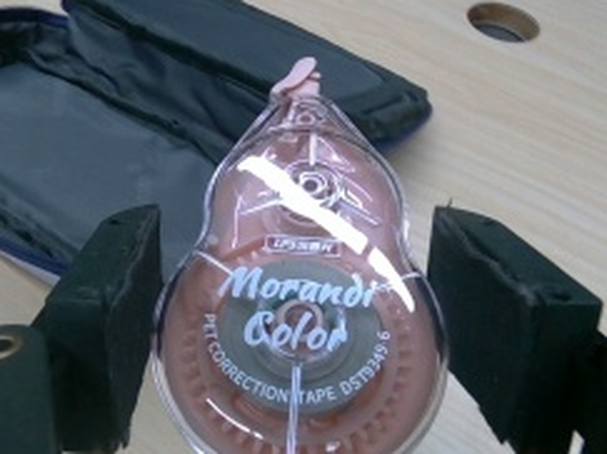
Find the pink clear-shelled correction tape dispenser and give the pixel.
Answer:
[296, 310]

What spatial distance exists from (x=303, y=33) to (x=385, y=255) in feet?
0.86

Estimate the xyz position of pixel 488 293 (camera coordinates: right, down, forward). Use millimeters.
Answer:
(26, 9, 81)

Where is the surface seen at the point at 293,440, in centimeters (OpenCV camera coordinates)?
(-0.2, 3.0, 7.7)

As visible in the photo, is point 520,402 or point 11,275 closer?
point 520,402

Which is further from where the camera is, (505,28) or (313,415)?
(505,28)

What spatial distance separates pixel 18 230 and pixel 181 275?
16.0 cm

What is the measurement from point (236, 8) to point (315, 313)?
0.30 m

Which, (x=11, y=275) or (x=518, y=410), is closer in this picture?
(x=518, y=410)

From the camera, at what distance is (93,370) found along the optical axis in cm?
6.8

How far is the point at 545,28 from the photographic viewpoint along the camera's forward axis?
1.278ft

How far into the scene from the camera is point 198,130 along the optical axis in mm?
269

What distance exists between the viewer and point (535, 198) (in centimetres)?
29.0

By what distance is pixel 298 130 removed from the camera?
99 millimetres

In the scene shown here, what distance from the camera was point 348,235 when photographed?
0.09 meters

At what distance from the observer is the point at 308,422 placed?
7.7 cm

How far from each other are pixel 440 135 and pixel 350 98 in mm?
72

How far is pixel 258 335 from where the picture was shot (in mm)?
78
